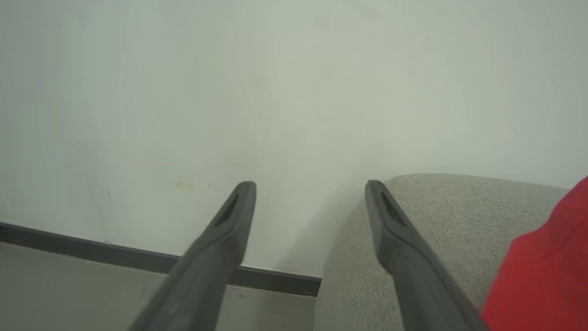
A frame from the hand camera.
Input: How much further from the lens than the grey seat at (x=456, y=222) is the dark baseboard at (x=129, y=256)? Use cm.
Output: ~31.1 cm
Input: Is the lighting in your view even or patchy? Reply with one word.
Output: Even
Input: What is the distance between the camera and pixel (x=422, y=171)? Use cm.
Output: ~35.8 cm
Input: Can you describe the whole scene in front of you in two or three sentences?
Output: My two dark gripper fingers point towards a plain, pale wall with a dark strip running along its base above a grey floor. On the right is a rounded piece of grey upholstered furniture, with something bright red at the edge of the view.
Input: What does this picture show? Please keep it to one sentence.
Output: It shows a pair of gripper fingers in front of a pale wall, with grey upholstered furniture and a red object on the right.
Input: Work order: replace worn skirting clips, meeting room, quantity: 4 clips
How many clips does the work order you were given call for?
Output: The work order calls for 4 clips.
